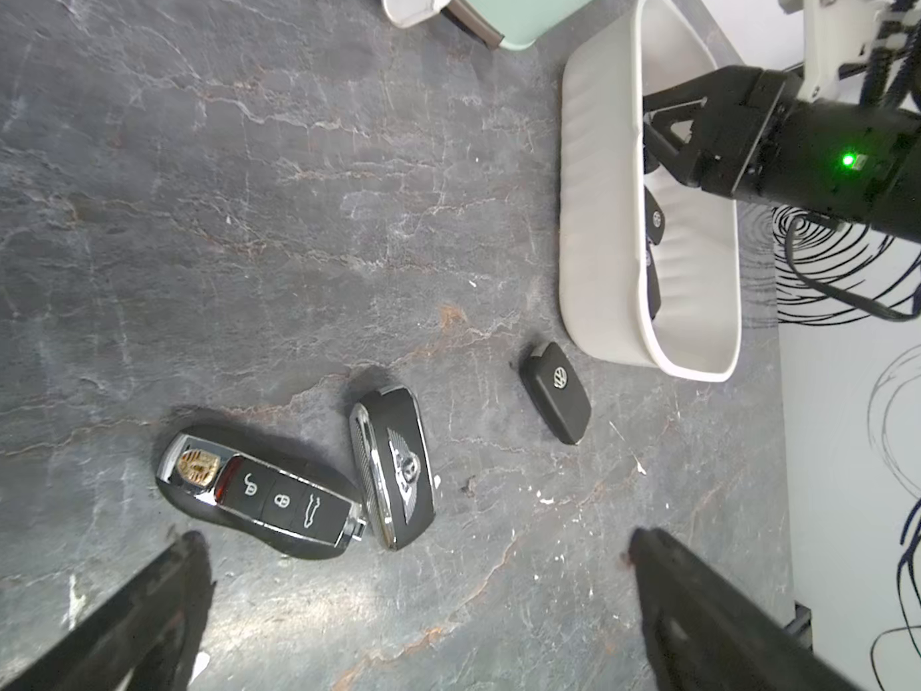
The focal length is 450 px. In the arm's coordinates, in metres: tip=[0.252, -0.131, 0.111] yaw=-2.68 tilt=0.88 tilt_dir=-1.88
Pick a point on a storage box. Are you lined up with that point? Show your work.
Storage box: at (595, 203)
Spot straight below the gripper: (266, 469)
Offset right in the picture ≈ 0.199 m
Offset up in the picture ≈ 0.127 m
Picture right, in the arm's axes = (cos(yaw), sin(yaw)) = (cos(-2.68), sin(-2.68)) = (-0.895, -0.445)
Picture up, in the arm's axes = (-sin(yaw), cos(yaw)) = (0.445, -0.895)
Move = offset right · picture right + offset up · picture up = 0.199 · (-0.895, -0.445) + 0.127 · (0.445, -0.895) = (-0.122, -0.202) m
Goal = tip + move = (0.252, -0.131) + (-0.122, -0.202) = (0.130, -0.333) m
Length of the move = √((-0.122)² + (-0.202)²) = 0.236 m
Lined up (within 0.02 m)? 0.236 ≥ 0.02, so no
